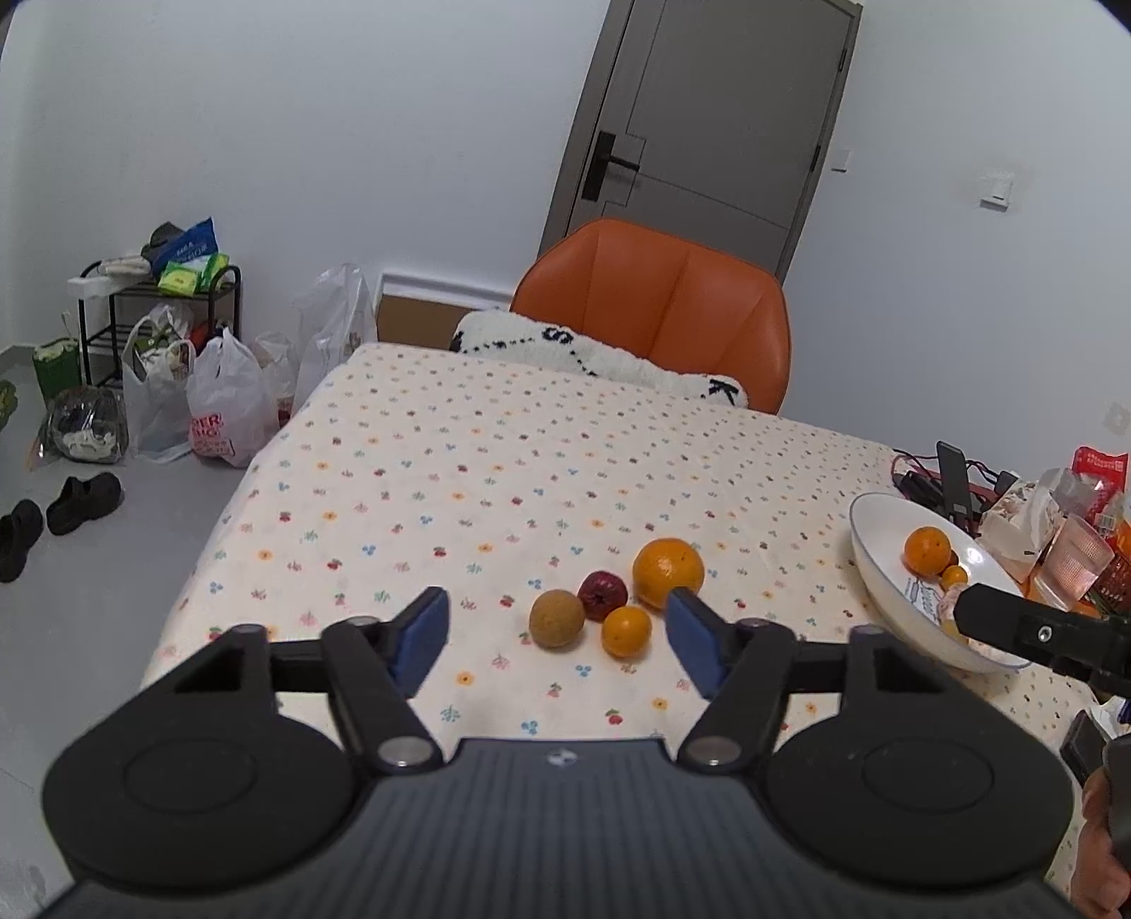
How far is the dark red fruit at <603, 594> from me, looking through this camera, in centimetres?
around 25.2 centimetres

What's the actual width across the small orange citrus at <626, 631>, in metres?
around 0.024 metres

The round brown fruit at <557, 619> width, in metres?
around 0.026 metres

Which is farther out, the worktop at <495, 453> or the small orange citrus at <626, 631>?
the worktop

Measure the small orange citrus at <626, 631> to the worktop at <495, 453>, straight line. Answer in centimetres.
around 18.1 centimetres

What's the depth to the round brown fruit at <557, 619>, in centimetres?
around 22.8 centimetres

